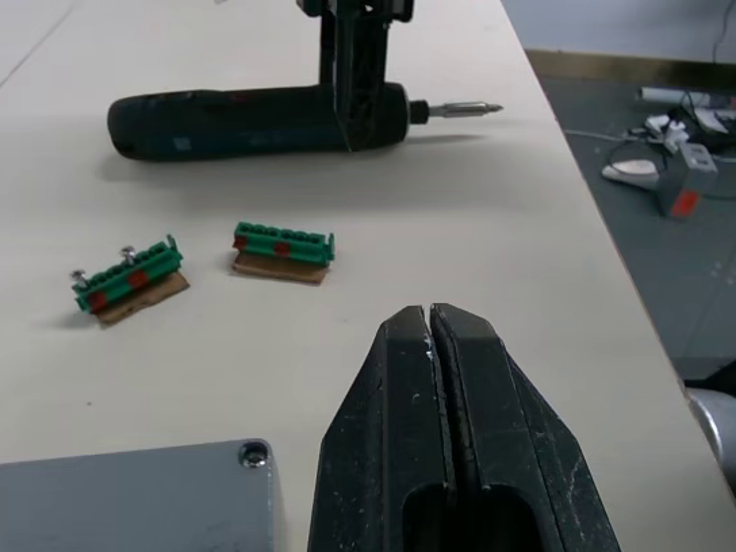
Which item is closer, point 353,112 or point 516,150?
point 353,112

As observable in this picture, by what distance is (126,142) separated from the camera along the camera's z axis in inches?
11.63

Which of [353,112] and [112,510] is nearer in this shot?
[112,510]

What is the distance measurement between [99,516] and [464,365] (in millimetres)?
105

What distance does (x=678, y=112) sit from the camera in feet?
5.013

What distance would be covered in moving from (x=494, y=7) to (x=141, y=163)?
399 millimetres

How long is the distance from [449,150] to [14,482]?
29.0cm

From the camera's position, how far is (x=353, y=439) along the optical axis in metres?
0.066

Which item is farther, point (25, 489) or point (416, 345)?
point (25, 489)

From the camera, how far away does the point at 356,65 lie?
0.255 metres

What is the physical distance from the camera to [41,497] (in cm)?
12.9

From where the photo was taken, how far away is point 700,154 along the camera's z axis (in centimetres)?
124.1

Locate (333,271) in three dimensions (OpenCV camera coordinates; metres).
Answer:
(-0.017, -0.002, 0.269)

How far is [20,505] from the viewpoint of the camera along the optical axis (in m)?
0.127

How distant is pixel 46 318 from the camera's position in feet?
0.792

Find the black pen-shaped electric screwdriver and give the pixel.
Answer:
(261, 119)

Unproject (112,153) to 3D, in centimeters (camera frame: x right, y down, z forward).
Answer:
(-15.7, -7.5, 32.8)
